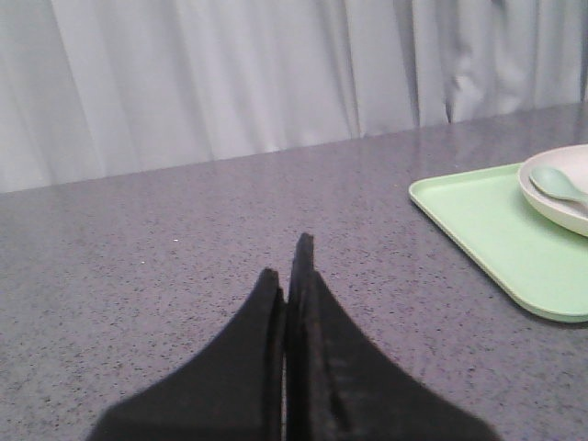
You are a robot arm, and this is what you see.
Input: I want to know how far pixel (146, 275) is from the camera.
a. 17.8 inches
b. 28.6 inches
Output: a.
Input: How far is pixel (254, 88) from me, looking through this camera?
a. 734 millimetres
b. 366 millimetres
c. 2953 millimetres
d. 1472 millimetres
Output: a.
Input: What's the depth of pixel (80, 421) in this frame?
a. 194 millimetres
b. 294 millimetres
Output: b.
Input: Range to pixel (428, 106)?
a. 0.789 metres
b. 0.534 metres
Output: a.
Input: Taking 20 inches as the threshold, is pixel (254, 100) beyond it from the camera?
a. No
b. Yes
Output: b.
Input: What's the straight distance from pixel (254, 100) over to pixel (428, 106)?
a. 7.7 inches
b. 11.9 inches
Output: b.
